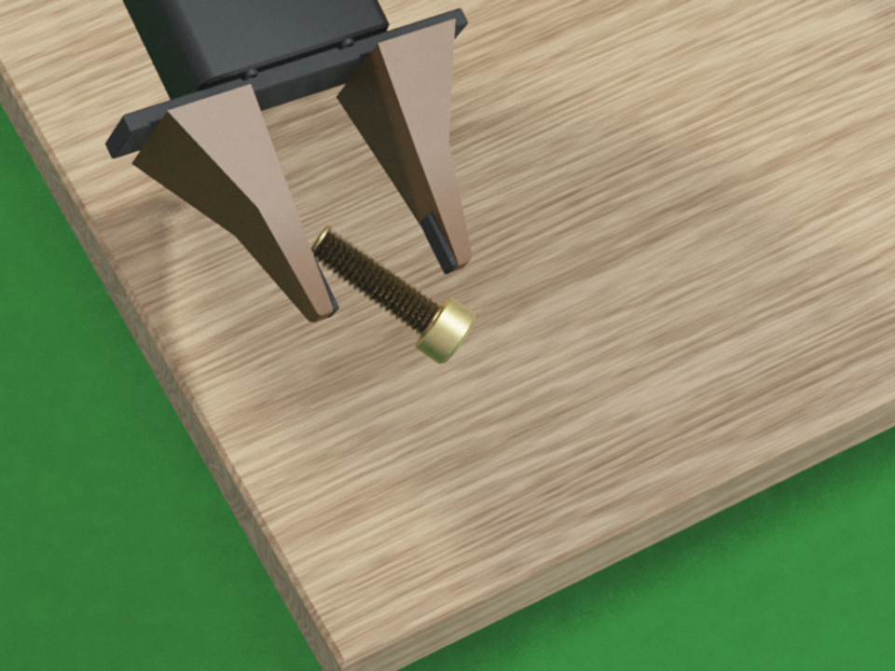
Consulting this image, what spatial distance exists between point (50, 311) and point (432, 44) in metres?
1.088

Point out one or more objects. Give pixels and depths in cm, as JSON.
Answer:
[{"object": "bolt", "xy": [397, 296], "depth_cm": 91.7}]

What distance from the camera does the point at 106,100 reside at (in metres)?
1.096

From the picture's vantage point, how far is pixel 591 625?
1.908 metres

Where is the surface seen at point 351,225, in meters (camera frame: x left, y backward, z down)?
(0.034, -1.078, -0.038)

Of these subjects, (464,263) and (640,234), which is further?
(640,234)

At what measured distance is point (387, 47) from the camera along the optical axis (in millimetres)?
927

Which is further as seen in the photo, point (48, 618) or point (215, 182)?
point (48, 618)

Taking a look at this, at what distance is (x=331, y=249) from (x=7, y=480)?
1.053 meters

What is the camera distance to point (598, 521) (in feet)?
3.375

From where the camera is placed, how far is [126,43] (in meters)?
1.108

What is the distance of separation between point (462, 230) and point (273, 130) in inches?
7.16

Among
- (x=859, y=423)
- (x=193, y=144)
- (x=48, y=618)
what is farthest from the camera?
(x=48, y=618)

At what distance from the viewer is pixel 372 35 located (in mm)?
938

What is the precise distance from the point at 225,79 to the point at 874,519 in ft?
3.654

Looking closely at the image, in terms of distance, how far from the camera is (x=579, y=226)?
108.3 centimetres

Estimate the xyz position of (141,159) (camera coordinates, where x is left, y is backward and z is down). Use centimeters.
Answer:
(9.1, -92.0, -5.2)

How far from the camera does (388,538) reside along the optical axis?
102.1 centimetres
